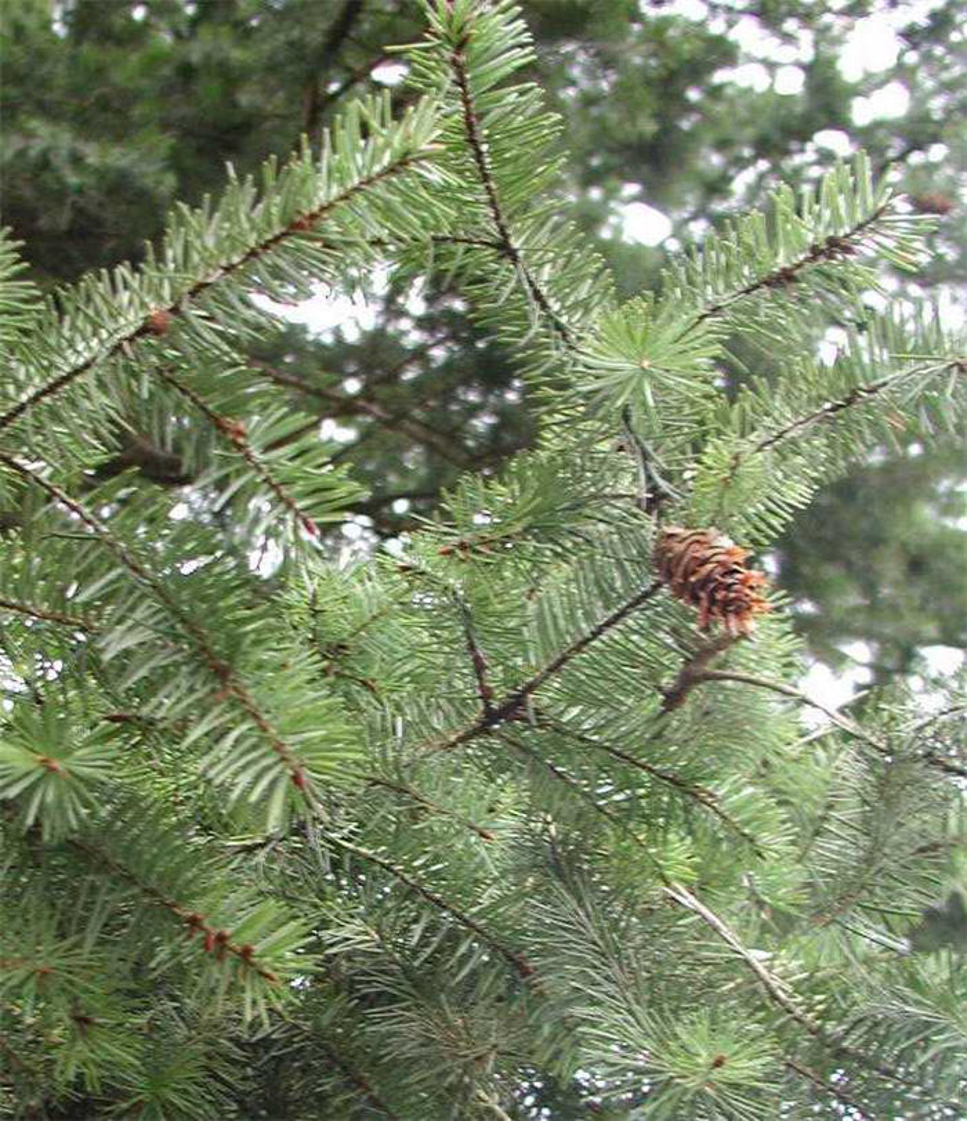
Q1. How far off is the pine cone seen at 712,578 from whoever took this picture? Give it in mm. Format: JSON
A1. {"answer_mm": 998}

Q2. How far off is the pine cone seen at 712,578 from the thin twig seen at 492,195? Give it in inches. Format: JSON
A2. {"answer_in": 8.6}

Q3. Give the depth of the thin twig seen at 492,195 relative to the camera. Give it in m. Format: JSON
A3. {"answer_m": 1.059}

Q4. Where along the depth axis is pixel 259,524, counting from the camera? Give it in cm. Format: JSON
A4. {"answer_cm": 94.5}

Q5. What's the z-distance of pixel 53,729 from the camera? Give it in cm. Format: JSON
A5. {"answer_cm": 95.3}

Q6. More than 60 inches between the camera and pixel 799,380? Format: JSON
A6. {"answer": false}

